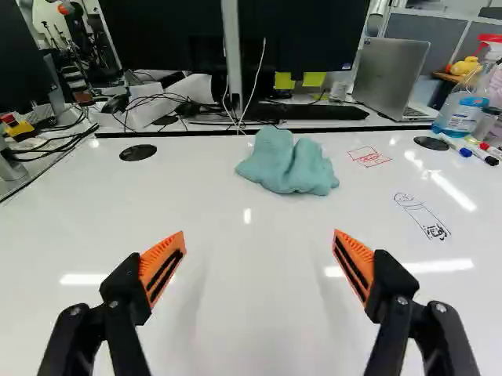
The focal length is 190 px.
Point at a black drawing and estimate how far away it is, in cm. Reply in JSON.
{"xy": [423, 215], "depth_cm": 32.9}
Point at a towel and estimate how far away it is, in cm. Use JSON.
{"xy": [289, 163], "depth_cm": 40.4}
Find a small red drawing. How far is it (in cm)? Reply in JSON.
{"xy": [369, 157], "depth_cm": 48.3}
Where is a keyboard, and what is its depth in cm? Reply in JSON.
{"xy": [314, 113], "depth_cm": 65.0}
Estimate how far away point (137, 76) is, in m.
0.564
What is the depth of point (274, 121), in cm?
62.7
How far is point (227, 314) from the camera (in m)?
0.210
